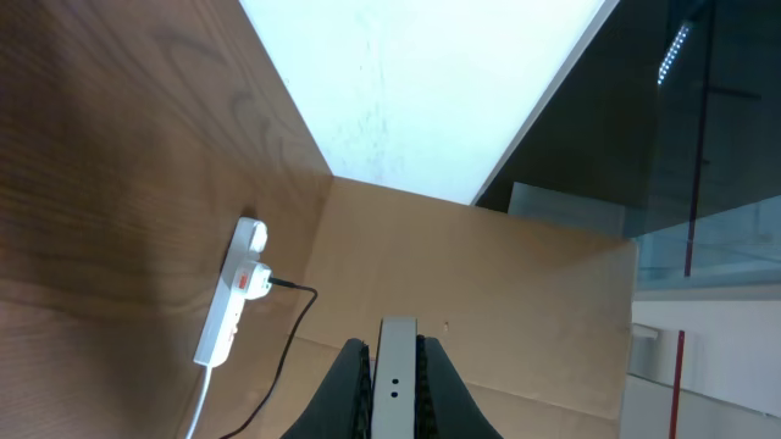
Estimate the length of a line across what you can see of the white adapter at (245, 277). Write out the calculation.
True span ≈ 20.4 cm
Opposite edges: (216, 366), (264, 223)
Apparent span = sqrt((264 - 216)^2 + (366 - 223)^2) = 151 px
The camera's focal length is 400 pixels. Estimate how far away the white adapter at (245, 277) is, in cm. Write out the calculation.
Distance from the camera = focal length * true span / apparent span = 400 * 20.4 / 151 = 54.0 cm
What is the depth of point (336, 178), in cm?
101.9
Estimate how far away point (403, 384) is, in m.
0.078
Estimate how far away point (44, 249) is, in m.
0.274
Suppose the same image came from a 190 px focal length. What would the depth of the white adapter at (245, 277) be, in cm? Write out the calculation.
Distance from the camera = focal length * true span / apparent span = 190 * 20.4 / 151 = 25.7 cm
